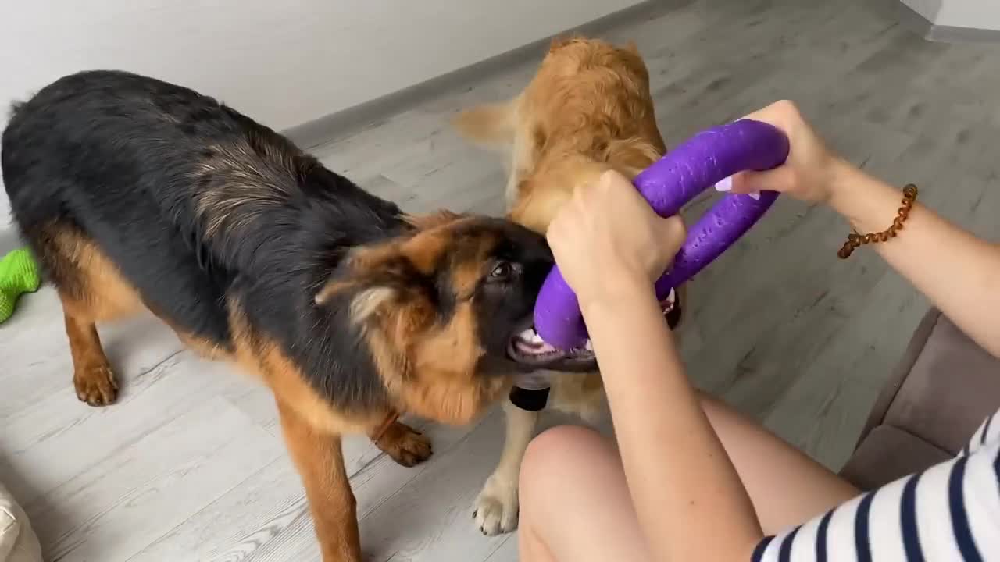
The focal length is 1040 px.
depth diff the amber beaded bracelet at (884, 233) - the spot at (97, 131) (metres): -0.270
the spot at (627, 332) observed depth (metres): 0.553
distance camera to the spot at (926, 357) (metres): 0.850
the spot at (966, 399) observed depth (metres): 0.820
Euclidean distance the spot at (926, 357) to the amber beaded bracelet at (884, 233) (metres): 0.201
